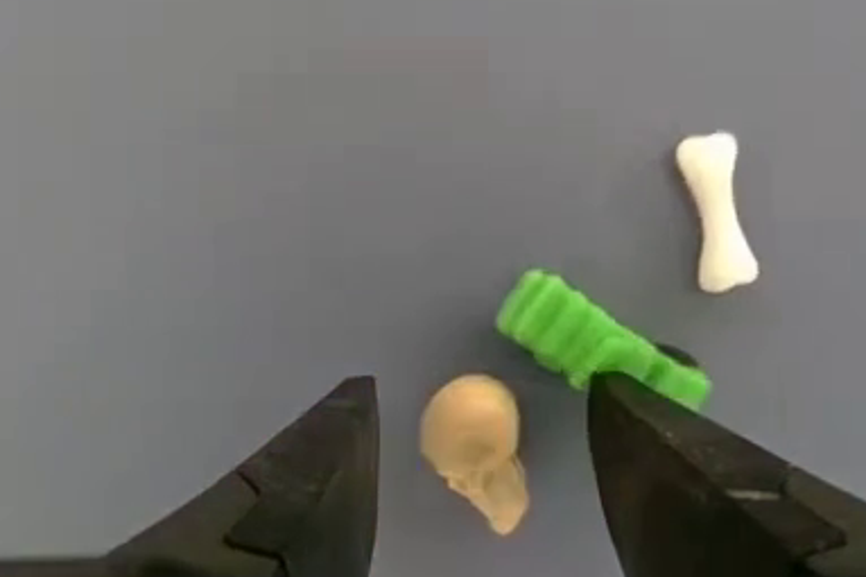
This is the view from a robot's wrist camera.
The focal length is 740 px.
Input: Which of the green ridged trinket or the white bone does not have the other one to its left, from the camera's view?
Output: the green ridged trinket
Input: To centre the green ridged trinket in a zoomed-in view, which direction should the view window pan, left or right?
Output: right
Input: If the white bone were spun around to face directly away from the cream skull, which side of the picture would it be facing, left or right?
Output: right
